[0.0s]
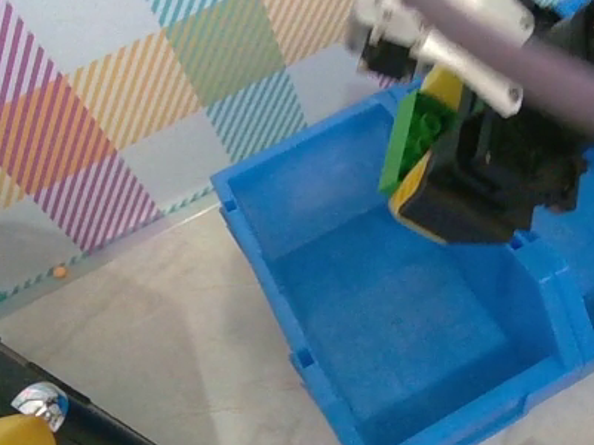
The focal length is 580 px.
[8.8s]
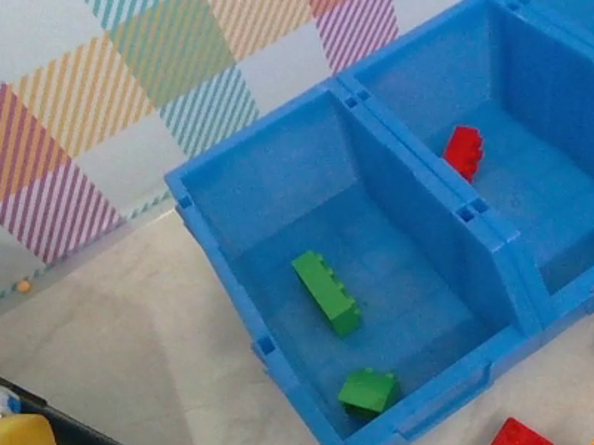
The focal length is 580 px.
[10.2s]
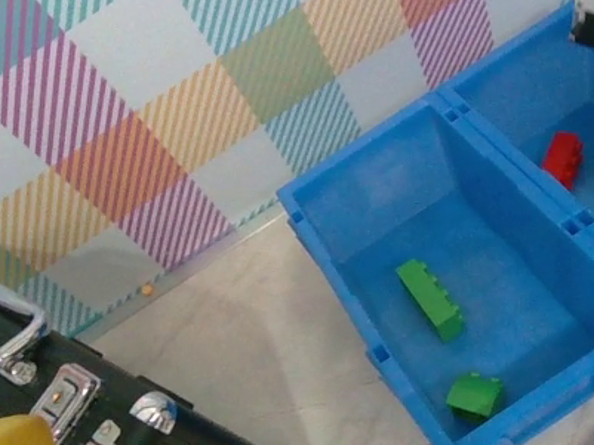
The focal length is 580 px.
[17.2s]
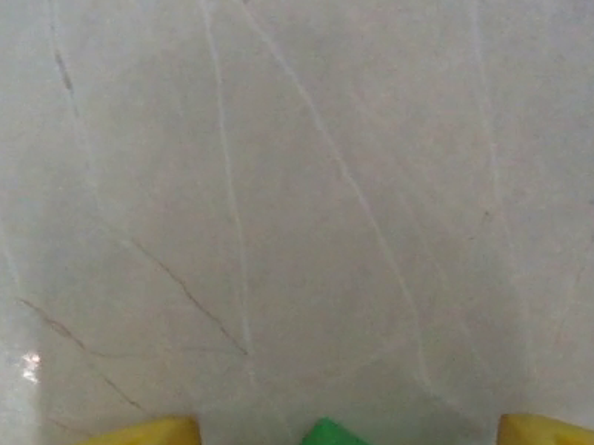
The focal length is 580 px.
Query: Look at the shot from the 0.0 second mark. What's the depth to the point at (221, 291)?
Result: About 20.3 inches from the camera.
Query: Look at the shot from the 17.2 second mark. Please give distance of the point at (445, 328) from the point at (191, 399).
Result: 1.6 inches or so.
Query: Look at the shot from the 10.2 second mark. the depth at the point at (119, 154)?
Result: It's 21.3 inches away.
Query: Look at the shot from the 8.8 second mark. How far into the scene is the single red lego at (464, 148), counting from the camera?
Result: About 18.7 inches from the camera.
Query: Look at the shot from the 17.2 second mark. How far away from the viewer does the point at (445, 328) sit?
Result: Around 3.6 inches.
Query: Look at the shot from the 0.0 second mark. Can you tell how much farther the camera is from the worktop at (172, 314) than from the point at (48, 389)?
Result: About 10.4 inches further away.
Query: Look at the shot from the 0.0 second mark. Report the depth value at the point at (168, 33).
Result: About 19.3 inches.
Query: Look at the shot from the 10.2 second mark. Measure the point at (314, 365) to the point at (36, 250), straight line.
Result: It comes to 11.4 inches.
